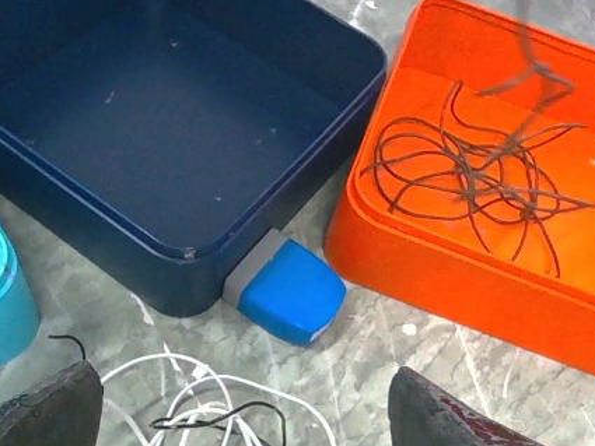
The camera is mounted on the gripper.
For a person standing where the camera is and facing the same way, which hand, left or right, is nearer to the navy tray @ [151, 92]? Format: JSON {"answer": "left"}
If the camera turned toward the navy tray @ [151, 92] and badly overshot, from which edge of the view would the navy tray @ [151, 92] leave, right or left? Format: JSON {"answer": "right"}
